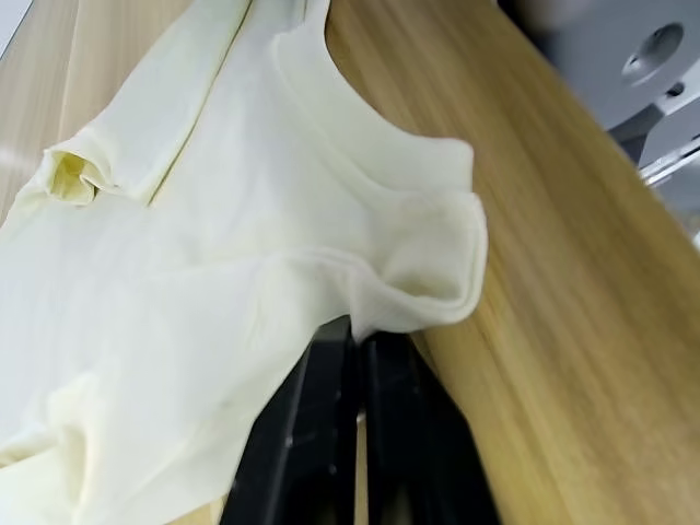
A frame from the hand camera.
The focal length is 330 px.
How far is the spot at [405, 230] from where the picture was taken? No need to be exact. ~4 in
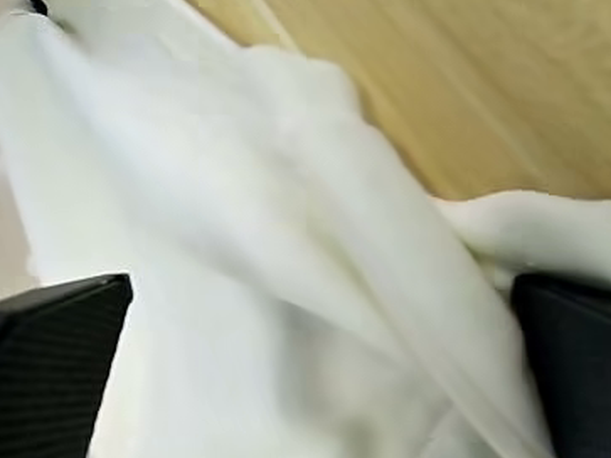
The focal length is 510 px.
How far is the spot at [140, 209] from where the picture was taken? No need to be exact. ~7 in
